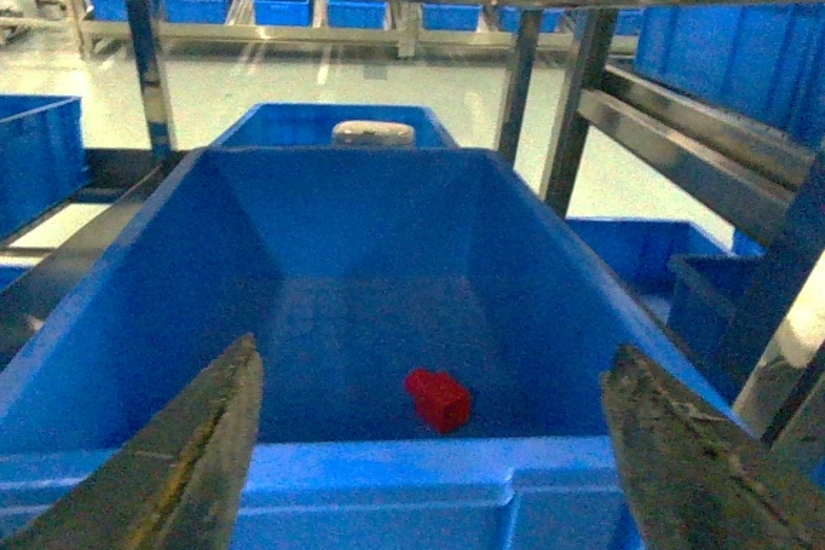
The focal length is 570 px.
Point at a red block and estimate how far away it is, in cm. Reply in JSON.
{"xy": [440, 396], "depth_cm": 47.6}
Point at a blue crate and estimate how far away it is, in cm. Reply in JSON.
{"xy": [265, 247], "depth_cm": 70.6}
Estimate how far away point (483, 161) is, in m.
0.680
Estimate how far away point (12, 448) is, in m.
0.255
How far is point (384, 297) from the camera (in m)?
0.687
